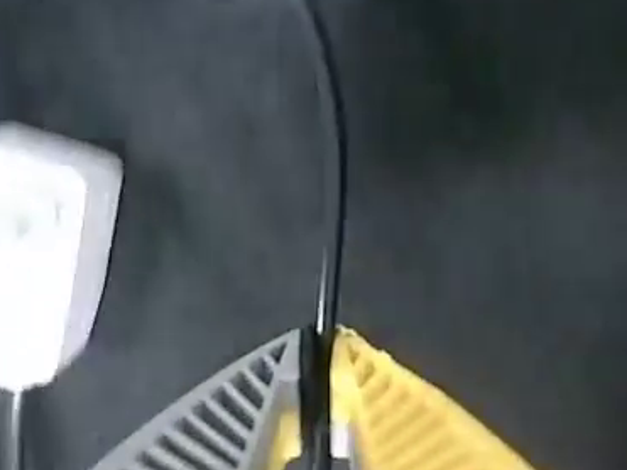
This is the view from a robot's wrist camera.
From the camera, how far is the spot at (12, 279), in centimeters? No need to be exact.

Looks like 16cm.

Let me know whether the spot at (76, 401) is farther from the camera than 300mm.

Nope.

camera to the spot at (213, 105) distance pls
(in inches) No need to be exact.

Roughly 7in from the viewpoint.

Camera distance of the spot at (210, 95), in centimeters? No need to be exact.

Looks like 17cm.

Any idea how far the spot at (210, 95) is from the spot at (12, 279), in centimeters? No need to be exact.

The distance is about 6cm.

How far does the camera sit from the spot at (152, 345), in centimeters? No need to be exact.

19cm or so.

